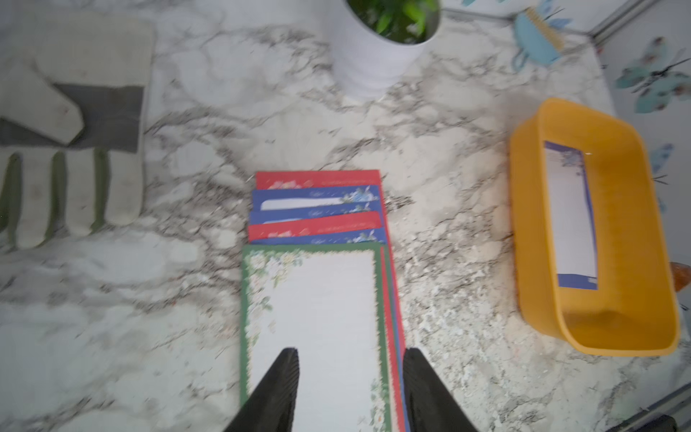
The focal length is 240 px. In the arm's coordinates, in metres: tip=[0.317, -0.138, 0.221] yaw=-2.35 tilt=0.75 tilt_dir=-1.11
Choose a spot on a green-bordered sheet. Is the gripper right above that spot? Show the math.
Green-bordered sheet: at (317, 306)
Spot straight below the gripper: (299, 306)
Gap right in the picture ≈ 0.021 m
Gap up in the picture ≈ 0.000 m
Picture right, in the arm's axes = (cos(yaw), sin(yaw)) = (cos(-2.35), sin(-2.35)) = (-0.703, -0.711)
Picture up, in the arm's axes = (-sin(yaw), cos(yaw)) = (0.711, -0.703)
Move = gap right · picture right + gap up · picture up = 0.021 · (-0.703, -0.711) + 0.000 · (0.711, -0.703) = (-0.015, -0.015) m
Target = tip + move = (0.317, -0.138) + (-0.015, -0.015) = (0.302, -0.153) m
Distance to move = √((-0.015)² + (-0.015)²) = 0.021 m
Lined up (within 0.02 m)? 0.021 ≥ 0.02, so no
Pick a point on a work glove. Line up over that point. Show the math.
Work glove: at (71, 160)
Spot straight below the gripper: (299, 306)
Gap right in the picture ≈ -0.238 m
Gap up in the picture ≈ 0.140 m
Picture right, in the arm's axes = (cos(yaw), sin(yaw)) = (cos(-2.35), sin(-2.35)) = (-0.703, -0.711)
Picture up, in the arm's axes = (-sin(yaw), cos(yaw)) = (0.711, -0.703)
Move = gap right · picture right + gap up · picture up = -0.238 · (-0.703, -0.711) + 0.140 · (0.711, -0.703) = (0.267, 0.071) m
Target = tip + move = (0.317, -0.138) + (0.267, 0.071) = (0.584, -0.067) m
Distance to move = √(0.267² + 0.071²) = 0.276 m
Already lined up (within 0.02 m)? 0.276 ≥ 0.02, so no
